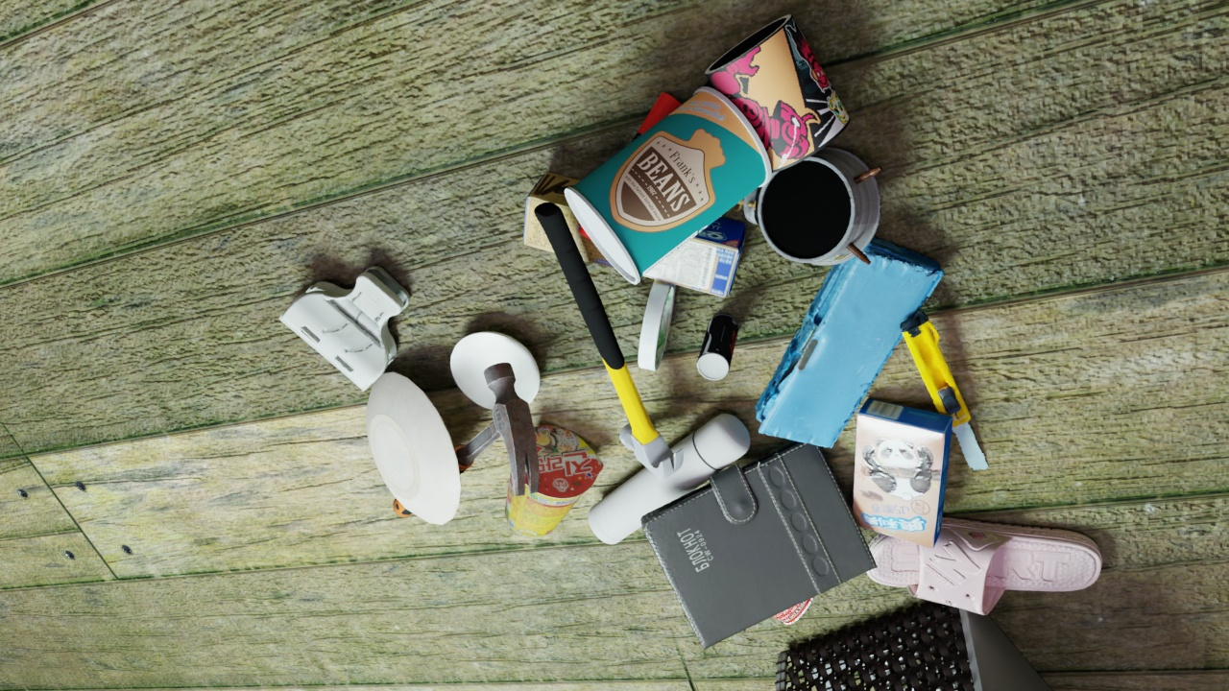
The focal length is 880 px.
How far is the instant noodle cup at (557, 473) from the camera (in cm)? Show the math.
Endpoints: (572, 431), (528, 536)
Physical size ≈ 13.2 cm
Size in pixels = sqrt((572 - 528)^2 + (536 - 431)^2) = 114 px
Distance = focal length * physical size / size in pixels = 880 * 13.2 / 114 = 101.9 cm
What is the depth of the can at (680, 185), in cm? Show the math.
Endpoints: (594, 245), (751, 123)
Physical size ≈ 16.8 cm
Size in pixels = sqrt((751 - 594)^2 + (245 - 123)^2) = 199 px
Distance = focal length * physical size / size in pixels = 880 * 16.8 / 199 = 74.3 cm
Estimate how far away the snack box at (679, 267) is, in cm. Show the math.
Endpoints: (524, 206), (738, 262)
Physical size ≈ 21.2 cm
Size in pixels = sqrt((738 - 524)^2 + (262 - 206)^2) = 221 px
Distance = focal length * physical size / size in pixels = 880 * 21.2 / 221 = 84.4 cm
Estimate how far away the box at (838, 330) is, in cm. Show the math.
Endpoints: (901, 246), (778, 437)
Physical size ≈ 22.1 cm
Size in pixels = sqrt((901 - 778)^2 + (437 - 246)^2) = 227 px
Distance = focal length * physical size / size in pixels = 880 * 22.1 / 227 = 85.7 cm
